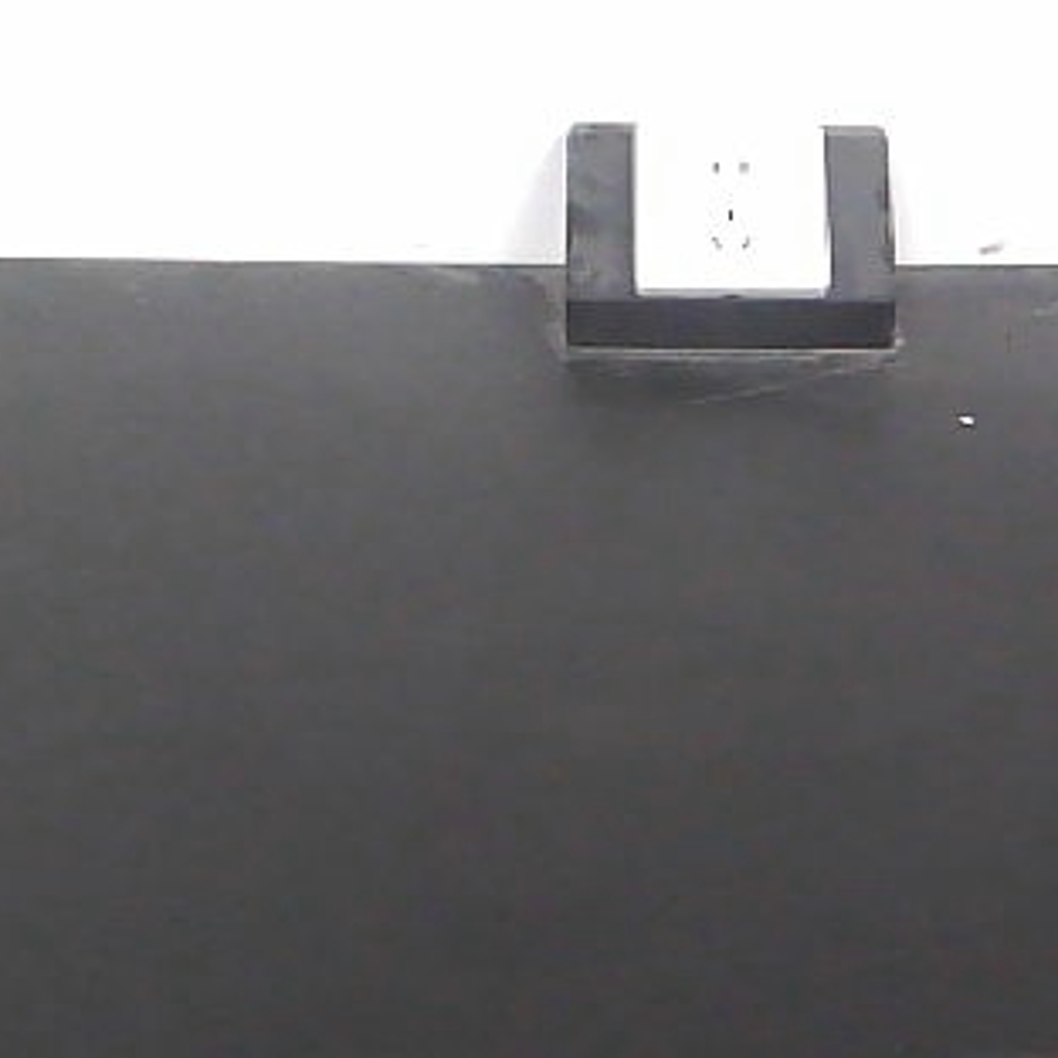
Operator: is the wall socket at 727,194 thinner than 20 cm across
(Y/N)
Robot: Y
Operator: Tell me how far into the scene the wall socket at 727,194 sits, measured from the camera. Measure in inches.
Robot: 28.9 in
